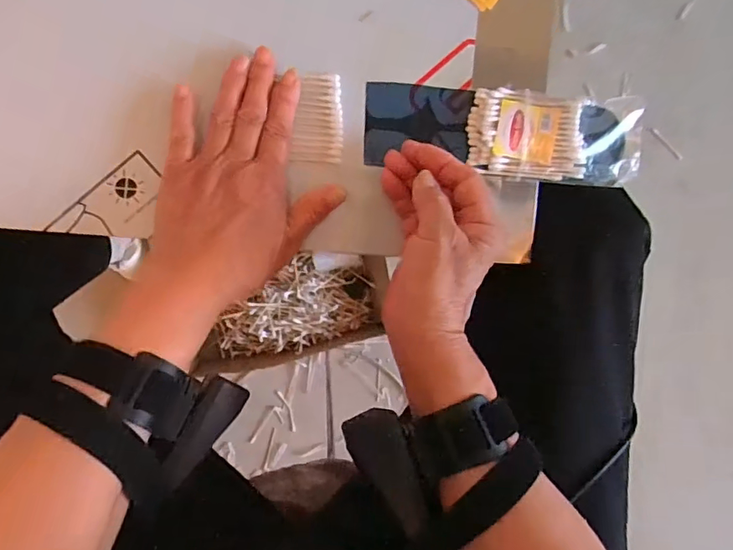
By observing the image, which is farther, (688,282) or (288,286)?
(688,282)

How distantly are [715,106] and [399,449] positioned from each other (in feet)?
3.28

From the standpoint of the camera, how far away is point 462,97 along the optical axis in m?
0.38

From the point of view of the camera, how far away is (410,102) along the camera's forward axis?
0.38 meters

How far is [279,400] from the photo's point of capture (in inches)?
32.66

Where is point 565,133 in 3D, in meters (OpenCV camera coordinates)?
(0.144, -0.103, 0.372)

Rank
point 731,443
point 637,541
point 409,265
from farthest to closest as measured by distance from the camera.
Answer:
1. point 637,541
2. point 731,443
3. point 409,265

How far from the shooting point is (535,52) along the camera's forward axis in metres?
0.38

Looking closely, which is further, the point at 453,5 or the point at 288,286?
the point at 288,286

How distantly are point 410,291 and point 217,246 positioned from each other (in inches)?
4.73

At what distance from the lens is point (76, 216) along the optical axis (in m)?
0.36

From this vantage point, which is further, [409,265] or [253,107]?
[253,107]

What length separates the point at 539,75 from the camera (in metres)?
0.38

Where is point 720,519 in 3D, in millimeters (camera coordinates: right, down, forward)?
(752, 520, 1084)

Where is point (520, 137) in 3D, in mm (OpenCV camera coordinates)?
(111, -98, 368)

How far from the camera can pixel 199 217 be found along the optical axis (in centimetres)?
32.2

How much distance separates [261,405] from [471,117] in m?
0.61

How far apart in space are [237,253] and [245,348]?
0.52 meters

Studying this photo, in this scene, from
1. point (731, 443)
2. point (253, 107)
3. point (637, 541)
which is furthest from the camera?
point (637, 541)

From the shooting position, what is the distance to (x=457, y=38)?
372 millimetres

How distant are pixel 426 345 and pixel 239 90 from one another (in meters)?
0.21

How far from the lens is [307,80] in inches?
14.35

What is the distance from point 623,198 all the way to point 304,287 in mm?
491
